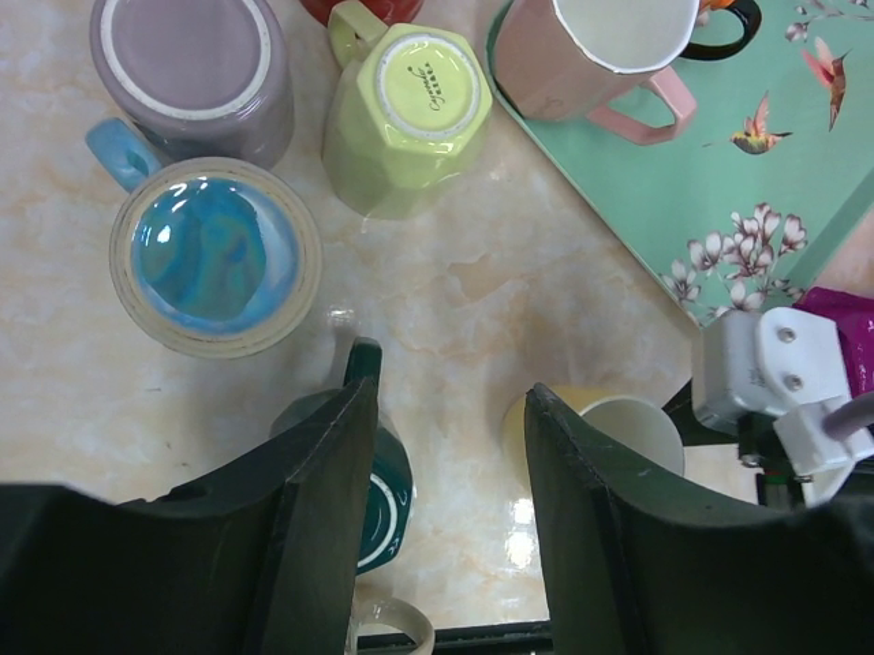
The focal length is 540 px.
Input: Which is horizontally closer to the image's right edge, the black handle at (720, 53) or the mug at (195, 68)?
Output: The black handle.
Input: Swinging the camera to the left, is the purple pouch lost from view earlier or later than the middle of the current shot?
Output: Earlier.
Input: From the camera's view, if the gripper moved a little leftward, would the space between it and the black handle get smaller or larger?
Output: Larger.
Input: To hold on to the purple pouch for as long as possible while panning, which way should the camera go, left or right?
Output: Right.
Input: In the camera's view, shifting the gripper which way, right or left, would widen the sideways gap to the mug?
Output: Right.
